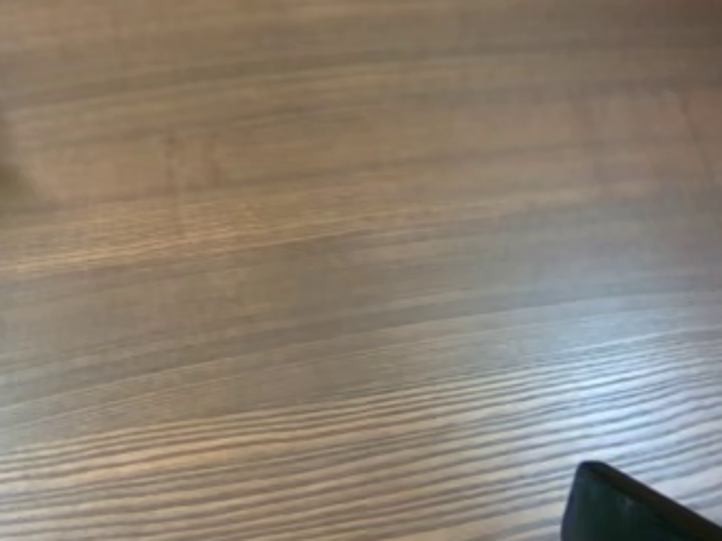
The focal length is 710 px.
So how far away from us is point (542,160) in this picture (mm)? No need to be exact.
636mm
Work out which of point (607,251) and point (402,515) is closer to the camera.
point (402,515)
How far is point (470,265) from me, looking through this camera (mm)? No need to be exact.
580mm
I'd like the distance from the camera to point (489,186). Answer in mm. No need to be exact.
610mm
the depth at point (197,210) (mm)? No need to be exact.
525mm
